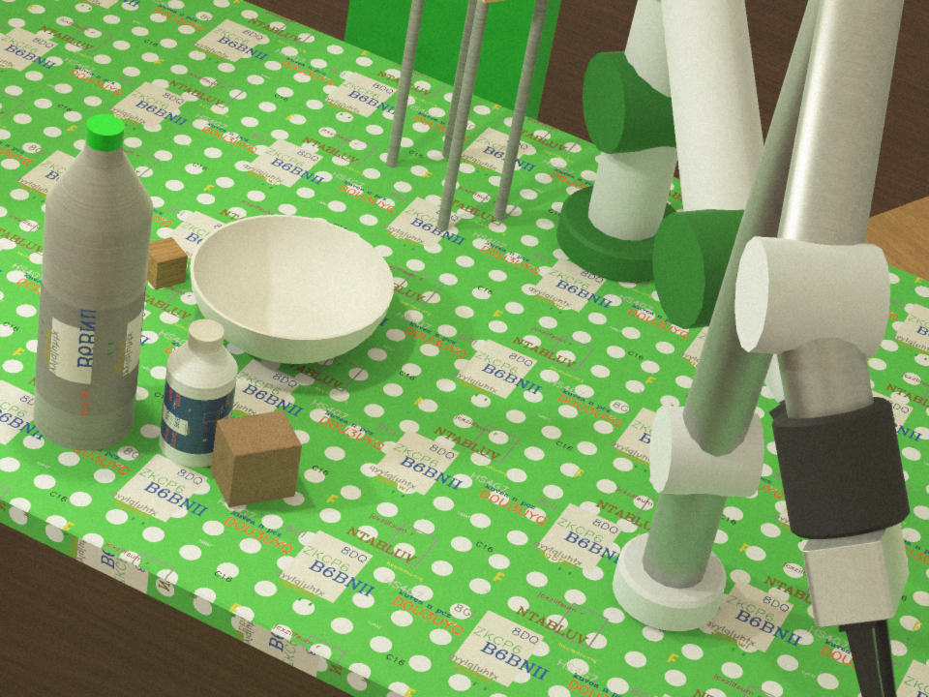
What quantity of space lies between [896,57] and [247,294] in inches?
100.98

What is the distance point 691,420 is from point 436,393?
0.371 m

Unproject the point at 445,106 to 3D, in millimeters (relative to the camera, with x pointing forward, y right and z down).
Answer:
(2659, -20, -260)

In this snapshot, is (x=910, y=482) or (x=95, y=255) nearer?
(x=95, y=255)

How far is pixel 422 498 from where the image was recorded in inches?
85.21

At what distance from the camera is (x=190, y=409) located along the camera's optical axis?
6.921 feet

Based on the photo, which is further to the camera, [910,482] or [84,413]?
[910,482]

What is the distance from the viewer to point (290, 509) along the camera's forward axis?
6.978ft

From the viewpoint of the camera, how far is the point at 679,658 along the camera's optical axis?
6.751 feet

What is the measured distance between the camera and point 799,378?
59.39 inches

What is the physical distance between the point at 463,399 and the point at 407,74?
386mm

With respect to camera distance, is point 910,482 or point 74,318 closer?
point 74,318

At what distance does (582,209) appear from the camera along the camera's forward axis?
248.5cm

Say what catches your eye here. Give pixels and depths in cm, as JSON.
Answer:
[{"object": "block", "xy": [166, 263], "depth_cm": 232.2}, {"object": "bowl", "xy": [290, 287], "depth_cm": 235.6}]

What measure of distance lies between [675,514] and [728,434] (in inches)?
3.94

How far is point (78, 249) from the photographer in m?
2.012

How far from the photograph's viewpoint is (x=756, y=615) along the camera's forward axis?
83.19 inches

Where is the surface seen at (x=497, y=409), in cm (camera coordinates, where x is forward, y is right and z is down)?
(227.4, 3.1, 5.7)
